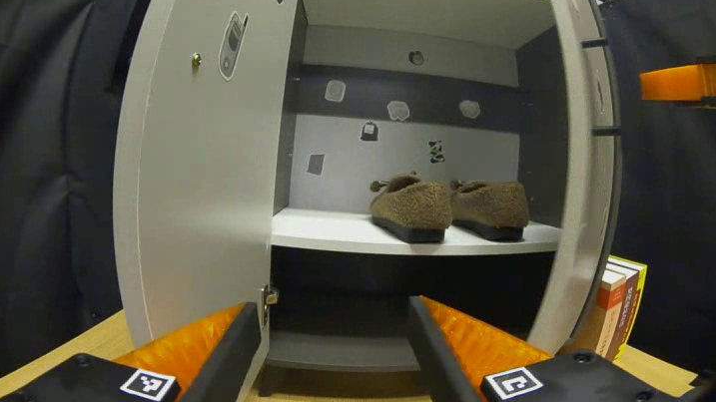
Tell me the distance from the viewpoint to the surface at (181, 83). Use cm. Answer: 13.0 cm
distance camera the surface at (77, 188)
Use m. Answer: 0.663 m
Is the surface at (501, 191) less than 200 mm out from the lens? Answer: no
